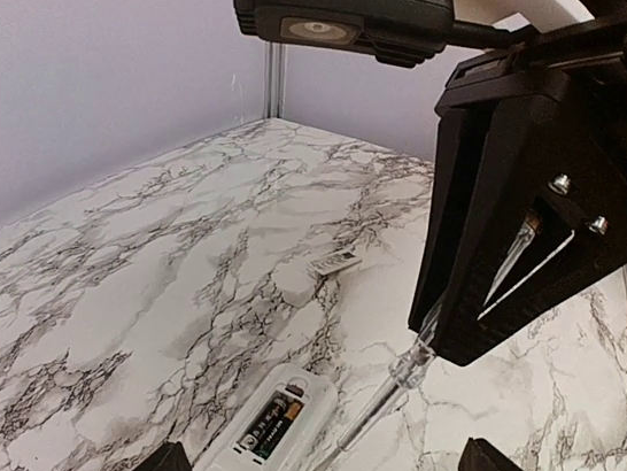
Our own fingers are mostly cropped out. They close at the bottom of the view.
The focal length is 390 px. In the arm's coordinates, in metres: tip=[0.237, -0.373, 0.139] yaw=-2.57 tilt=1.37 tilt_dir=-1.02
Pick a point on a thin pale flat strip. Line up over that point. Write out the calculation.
Thin pale flat strip: pixel (333, 262)
Where the gripper would land: below the image
Error right in the image ≈ 0.021 m
Error up in the image ≈ 0.264 m
Image right, in the arm's axes = (cos(yaw), sin(yaw)) = (cos(-2.57), sin(-2.57)) = (-0.841, -0.541)
Image up, in the arm's axes = (-sin(yaw), cos(yaw)) = (0.541, -0.841)
Move = error right * image right + error up * image up = 0.021 * (-0.841, -0.541) + 0.264 * (0.541, -0.841) = (0.125, -0.233) m
New position = tip + move = (0.237, -0.373) + (0.125, -0.233) = (0.362, -0.606) m
Length of the move = sqrt(0.125^2 + (-0.233)^2) = 0.264 m
Lined up before moving (within 0.02 m)? 0.264 >= 0.02, so no
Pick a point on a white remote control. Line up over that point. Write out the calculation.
White remote control: pixel (247, 454)
Where the gripper would land: below the image
Error right in the image ≈ -0.034 m
Error up in the image ≈ 0.055 m
Image right, in the arm's axes = (cos(yaw), sin(yaw)) = (cos(-2.57), sin(-2.57)) = (-0.841, -0.541)
Image up, in the arm's axes = (-sin(yaw), cos(yaw)) = (0.541, -0.841)
Move = error right * image right + error up * image up = -0.034 * (-0.841, -0.541) + 0.055 * (0.541, -0.841) = (0.058, -0.028) m
New position = tip + move = (0.237, -0.373) + (0.058, -0.028) = (0.295, -0.401) m
Length of the move = sqrt(0.058^2 + (-0.028)^2) = 0.064 m
Lined up before moving (within 0.02 m)? 0.064 >= 0.02, so no
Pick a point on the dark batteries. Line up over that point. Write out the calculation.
Dark batteries: pixel (266, 423)
Where the gripper would land: below the image
Error right in the image ≈ -0.025 m
Error up in the image ≈ 0.078 m
Image right, in the arm's axes = (cos(yaw), sin(yaw)) = (cos(-2.57), sin(-2.57)) = (-0.841, -0.541)
Image up, in the arm's axes = (-sin(yaw), cos(yaw)) = (0.541, -0.841)
Move = error right * image right + error up * image up = -0.025 * (-0.841, -0.541) + 0.078 * (0.541, -0.841) = (0.063, -0.052) m
New position = tip + move = (0.237, -0.373) + (0.063, -0.052) = (0.300, -0.425) m
Length of the move = sqrt(0.063^2 + (-0.052)^2) = 0.082 m
Lined up before moving (within 0.02 m)? 0.082 >= 0.02, so no
